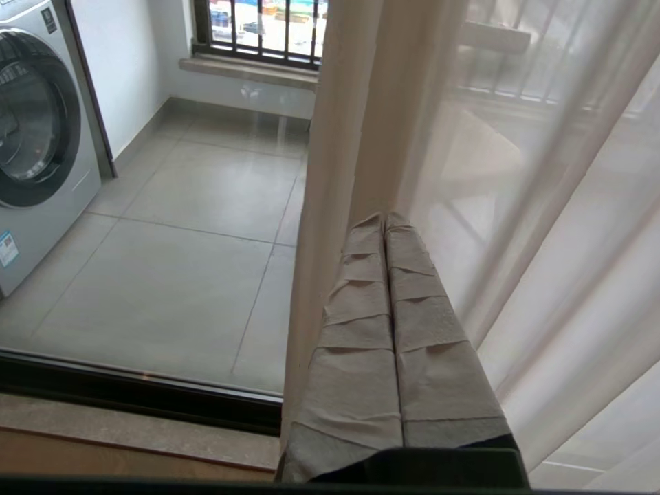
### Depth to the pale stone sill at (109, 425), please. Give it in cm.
About 111 cm.

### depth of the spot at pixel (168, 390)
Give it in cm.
About 113 cm.

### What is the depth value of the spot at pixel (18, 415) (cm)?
112 cm, roughly.

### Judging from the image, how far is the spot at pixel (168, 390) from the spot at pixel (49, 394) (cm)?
About 31 cm, straight-line.

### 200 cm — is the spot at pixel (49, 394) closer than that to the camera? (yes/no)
yes

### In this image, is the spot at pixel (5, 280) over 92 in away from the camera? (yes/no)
no

